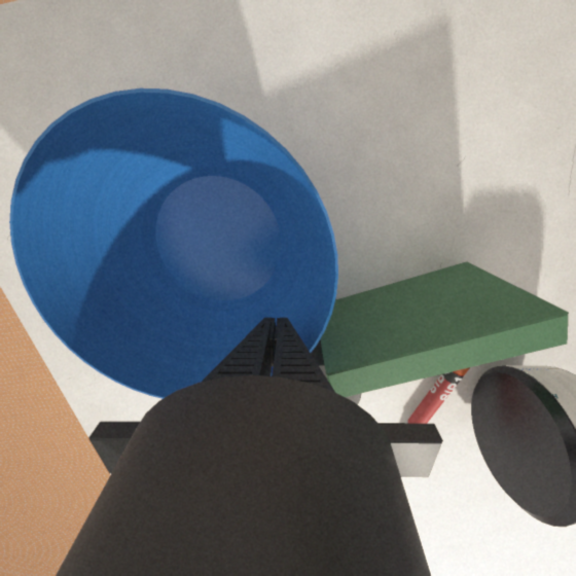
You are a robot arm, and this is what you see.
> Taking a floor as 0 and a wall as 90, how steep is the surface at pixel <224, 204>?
approximately 0°
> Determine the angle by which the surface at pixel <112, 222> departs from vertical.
approximately 26°
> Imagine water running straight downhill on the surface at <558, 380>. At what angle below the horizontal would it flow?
approximately 87°
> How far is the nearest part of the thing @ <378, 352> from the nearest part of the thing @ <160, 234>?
approximately 1.1 cm
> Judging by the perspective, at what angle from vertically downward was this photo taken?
approximately 22°
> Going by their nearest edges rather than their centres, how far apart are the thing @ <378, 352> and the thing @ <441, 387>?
approximately 5.3 cm
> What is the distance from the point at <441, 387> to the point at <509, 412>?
approximately 3.9 cm
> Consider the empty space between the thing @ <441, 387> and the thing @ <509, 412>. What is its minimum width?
approximately 1.1 cm
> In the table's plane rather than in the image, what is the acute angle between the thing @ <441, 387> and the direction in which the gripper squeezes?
approximately 68°
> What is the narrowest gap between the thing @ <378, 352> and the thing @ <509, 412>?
approximately 5.0 cm
